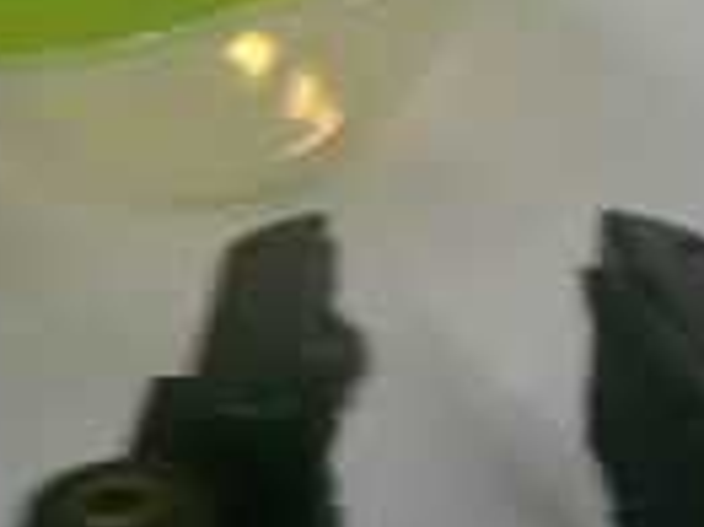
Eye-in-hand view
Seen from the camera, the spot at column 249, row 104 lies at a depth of 164 mm.
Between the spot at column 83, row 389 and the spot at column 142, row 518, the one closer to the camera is the spot at column 142, row 518.
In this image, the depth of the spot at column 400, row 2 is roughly 167 mm.
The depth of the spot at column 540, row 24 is 162 mm.
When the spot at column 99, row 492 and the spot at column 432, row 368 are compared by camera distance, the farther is the spot at column 432, row 368.
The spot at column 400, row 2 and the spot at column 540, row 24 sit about 20 mm from each other.
